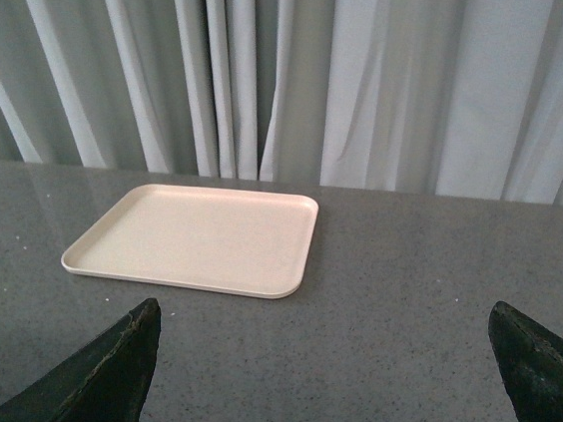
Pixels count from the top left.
Which sits further from the lens, point <22, 10> or point <280, 48>?
(A) point <280, 48>
(B) point <22, 10>
=> (B) point <22, 10>
What distance separates point <512, 228> from the camera?
(A) 104.6 cm
(B) 55.6 cm
=> (B) 55.6 cm
Which is at less depth: point <100, 340> or point <449, 317>?
(A) point <449, 317>
(B) point <100, 340>
=> (B) point <100, 340>
